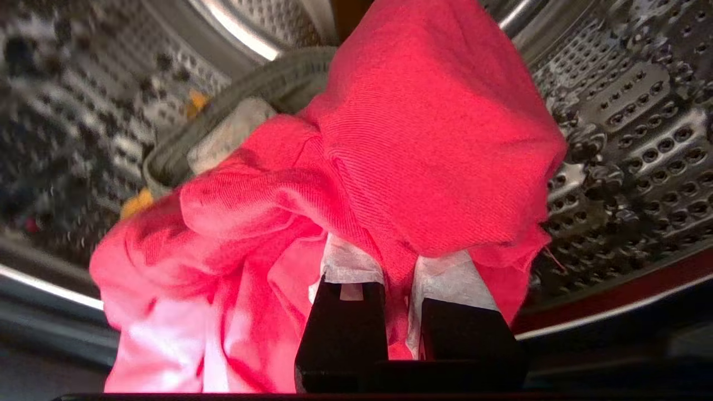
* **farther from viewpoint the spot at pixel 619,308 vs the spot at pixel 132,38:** the spot at pixel 132,38
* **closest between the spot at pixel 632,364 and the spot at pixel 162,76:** the spot at pixel 632,364
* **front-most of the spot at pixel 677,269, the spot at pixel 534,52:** the spot at pixel 677,269
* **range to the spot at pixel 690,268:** 13 cm
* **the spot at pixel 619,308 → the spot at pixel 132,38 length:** 49 cm
